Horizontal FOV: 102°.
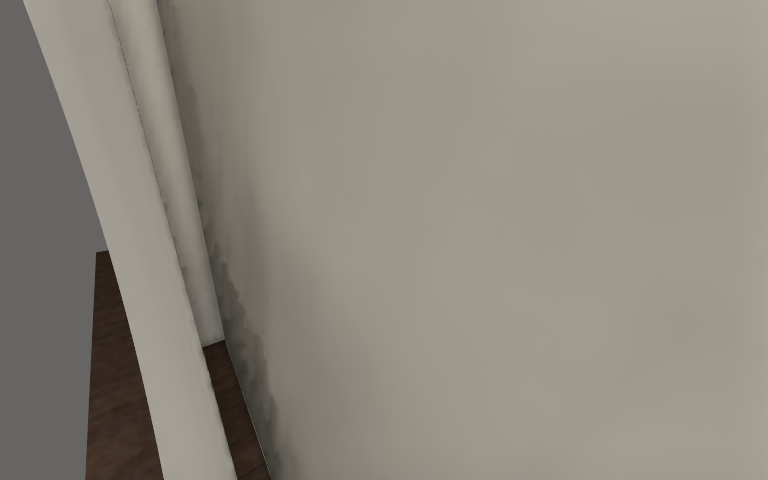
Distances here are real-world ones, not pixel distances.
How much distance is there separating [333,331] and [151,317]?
267 millimetres

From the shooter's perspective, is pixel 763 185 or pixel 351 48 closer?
pixel 763 185

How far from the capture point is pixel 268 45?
25.7cm

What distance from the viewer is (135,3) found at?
80.0cm

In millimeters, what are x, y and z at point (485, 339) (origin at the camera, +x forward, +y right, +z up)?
(132, 43, -42)

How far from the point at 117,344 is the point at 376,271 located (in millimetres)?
1791

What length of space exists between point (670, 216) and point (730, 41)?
36 mm

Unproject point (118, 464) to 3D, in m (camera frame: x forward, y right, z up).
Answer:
(1.065, -0.902, -0.763)

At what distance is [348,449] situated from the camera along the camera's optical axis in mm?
317

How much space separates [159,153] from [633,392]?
1.24 metres

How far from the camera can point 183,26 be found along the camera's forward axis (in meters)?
0.57

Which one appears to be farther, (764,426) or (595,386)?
(595,386)

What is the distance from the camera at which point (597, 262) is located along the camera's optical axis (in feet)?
0.30

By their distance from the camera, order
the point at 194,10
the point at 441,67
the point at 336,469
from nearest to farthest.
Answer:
1. the point at 441,67
2. the point at 336,469
3. the point at 194,10

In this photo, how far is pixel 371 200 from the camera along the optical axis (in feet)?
0.59

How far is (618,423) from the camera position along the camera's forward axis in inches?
3.74

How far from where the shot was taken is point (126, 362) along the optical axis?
4.482 ft

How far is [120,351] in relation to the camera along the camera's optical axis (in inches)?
55.30

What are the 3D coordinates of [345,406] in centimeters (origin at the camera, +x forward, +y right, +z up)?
(29.6, -3.6, -15.7)

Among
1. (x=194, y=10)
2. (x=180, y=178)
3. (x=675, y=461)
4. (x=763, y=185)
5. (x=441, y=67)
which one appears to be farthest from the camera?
(x=180, y=178)

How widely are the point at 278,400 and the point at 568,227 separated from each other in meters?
0.66

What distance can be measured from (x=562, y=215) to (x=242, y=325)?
0.87 m

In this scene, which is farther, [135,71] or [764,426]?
[135,71]
